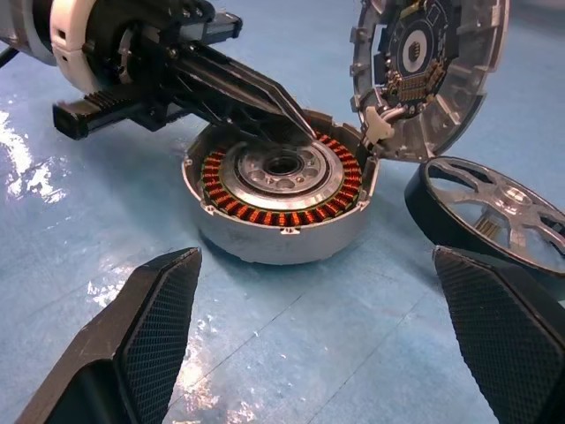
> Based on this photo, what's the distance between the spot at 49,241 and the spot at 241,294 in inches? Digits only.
4.0
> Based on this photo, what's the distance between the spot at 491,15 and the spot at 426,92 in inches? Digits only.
1.6
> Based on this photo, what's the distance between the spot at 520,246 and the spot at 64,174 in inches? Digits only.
9.4
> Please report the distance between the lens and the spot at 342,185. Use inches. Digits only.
6.8
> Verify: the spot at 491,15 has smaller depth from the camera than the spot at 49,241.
yes
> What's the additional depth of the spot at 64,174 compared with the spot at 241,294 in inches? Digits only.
1.9
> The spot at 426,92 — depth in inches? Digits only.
5.7
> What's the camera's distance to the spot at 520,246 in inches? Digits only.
5.5
